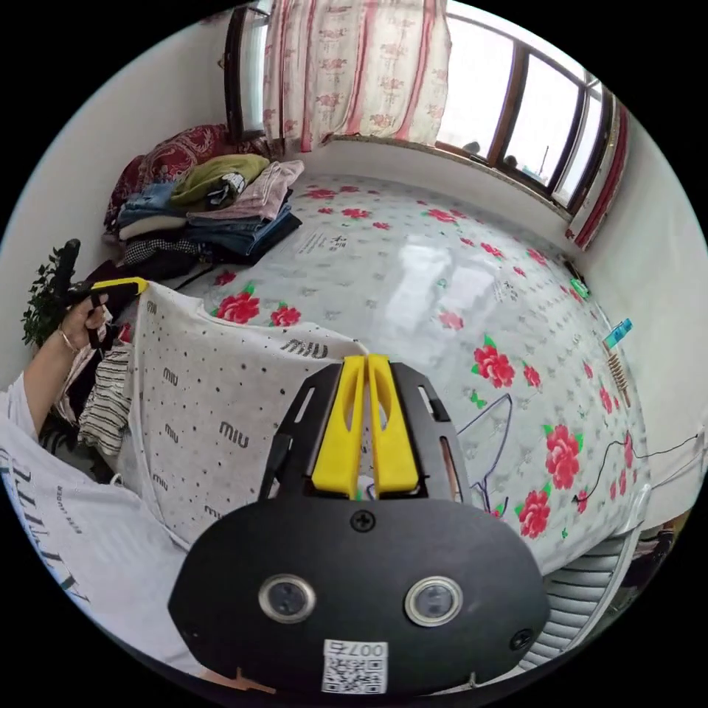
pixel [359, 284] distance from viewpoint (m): 0.616
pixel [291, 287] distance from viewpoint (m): 0.593
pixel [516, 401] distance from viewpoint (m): 0.459
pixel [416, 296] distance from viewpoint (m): 0.611
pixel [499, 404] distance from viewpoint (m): 0.451
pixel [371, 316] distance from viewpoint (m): 0.554
